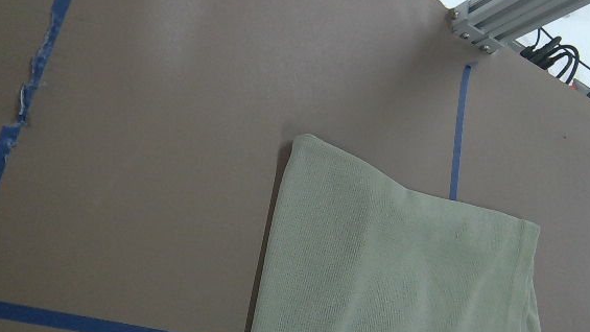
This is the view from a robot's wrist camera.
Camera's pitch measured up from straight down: 32°
